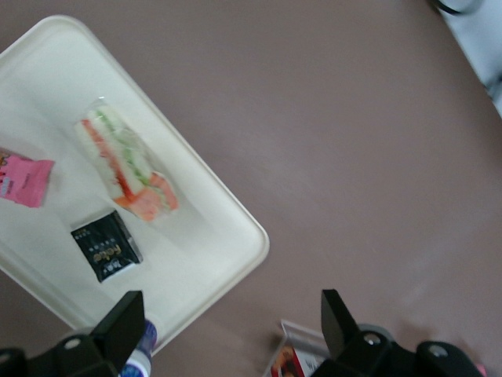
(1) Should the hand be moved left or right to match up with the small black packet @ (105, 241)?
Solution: left
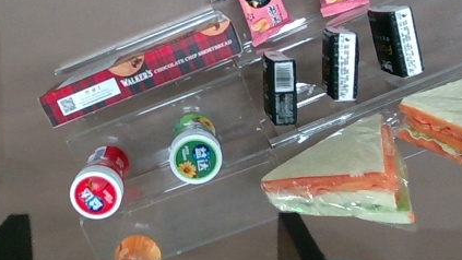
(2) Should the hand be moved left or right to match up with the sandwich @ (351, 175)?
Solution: right
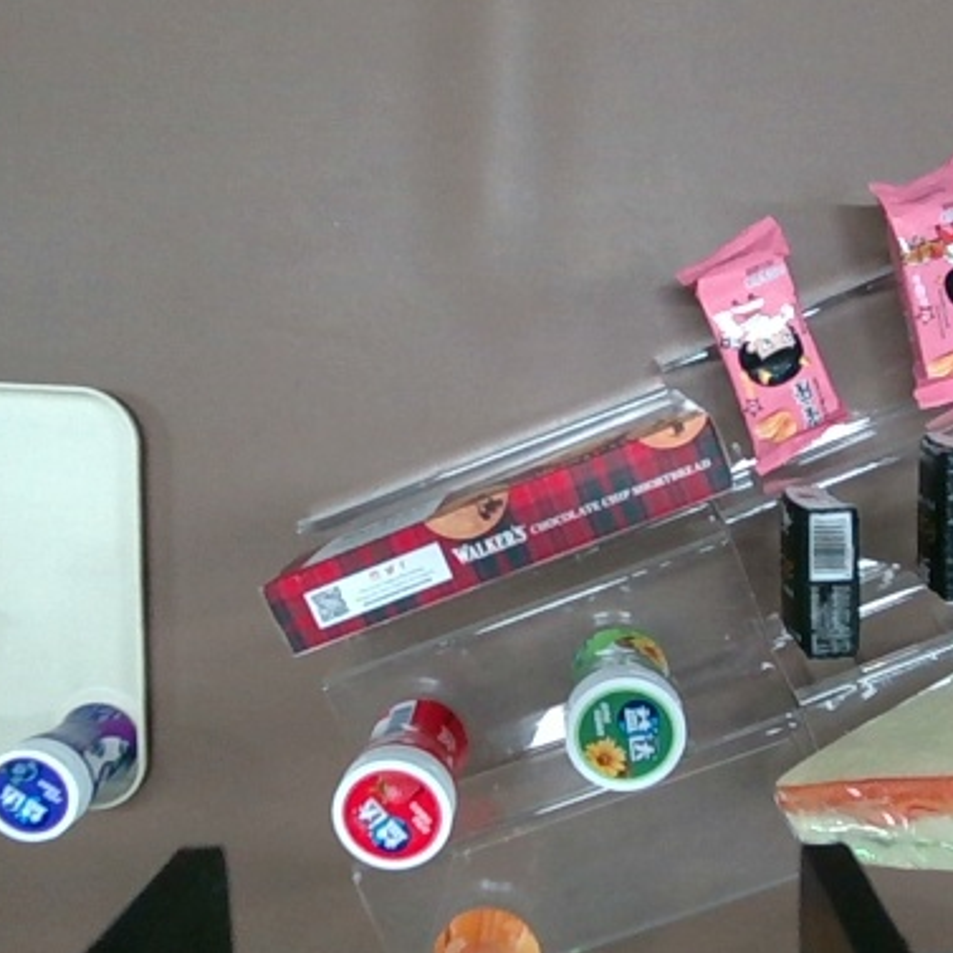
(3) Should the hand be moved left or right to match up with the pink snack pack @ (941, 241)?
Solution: right
